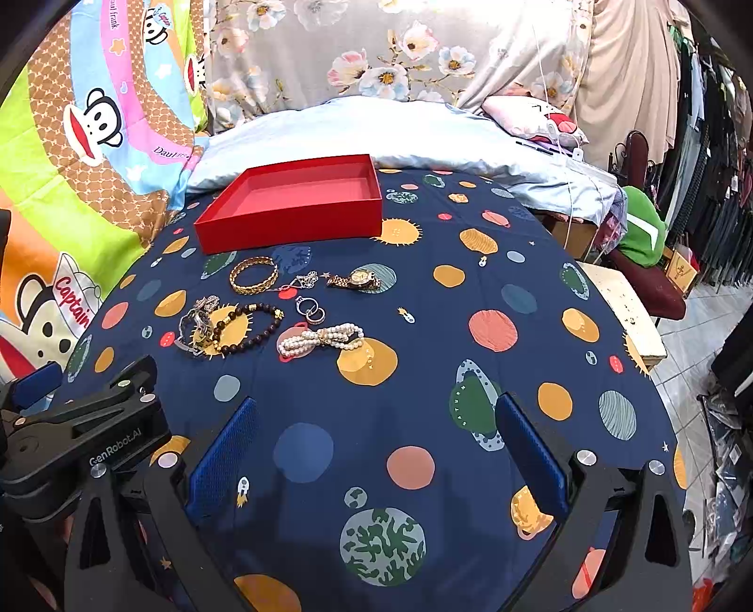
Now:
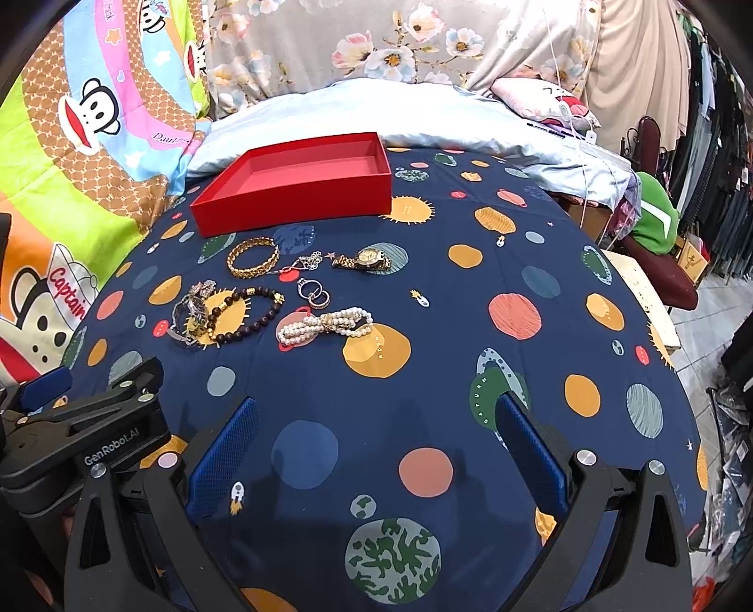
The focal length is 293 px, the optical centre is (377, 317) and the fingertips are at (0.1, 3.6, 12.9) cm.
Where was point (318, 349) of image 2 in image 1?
[315, 360]
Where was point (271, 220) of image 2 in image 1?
[270, 240]
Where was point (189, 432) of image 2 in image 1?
[196, 434]
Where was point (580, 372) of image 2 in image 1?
[553, 380]
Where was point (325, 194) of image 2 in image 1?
[321, 217]
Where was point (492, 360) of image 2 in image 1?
[470, 370]
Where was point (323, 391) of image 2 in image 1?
[319, 398]
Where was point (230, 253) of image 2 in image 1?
[232, 270]
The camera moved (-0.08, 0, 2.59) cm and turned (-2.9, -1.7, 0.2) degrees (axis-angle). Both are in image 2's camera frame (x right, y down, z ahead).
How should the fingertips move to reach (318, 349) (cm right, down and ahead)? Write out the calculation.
Same point in image 1: (315, 360)
Lens distortion: small
Corrected for the turn = (315, 360) rotated by (2.9, 1.7, -0.2) degrees = (325, 345)
Parallax in x = 325 − 318 = 7 px, too small to triangulate
Estimated depth ≈ 20.5 cm
Right of the camera = (x − centre x) × depth ÷ focal length = (318 − 377) × 20.5 ÷ 293 = -4.1 cm
Down from the camera = (y − centre y) × depth ÷ focal length = (349 − 317) × 20.5 ÷ 293 = 2.2 cm
Offset = (right, down, depth) − fingertips = (-4.1, 2.2, 20.5) − (0.1, 3.6, 12.9) = (-4.2, -1.4, 7.6) cm
Between the fingers? no
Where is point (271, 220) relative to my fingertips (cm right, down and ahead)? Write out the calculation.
Same point in image 1: (270, 240)
Lens distortion: small
Corrected for the turn = (270, 240) rotated by (2.9, 1.7, -0.2) degrees = (278, 225)
Parallax in x = 278 − 271 = 7 px, too small to triangulate
Estimated depth ≈ 30.9 cm
Right of the camera ≈ -12.3 cm
Down from the camera ≈ -11.1 cm
Offset = (right, down, depth) − fingertips = (-12.3, -11.1, 30.9) − (0.1, 3.6, 12.9) = (-12.4, -14.7, 18.0) cm
Between the fingers? no
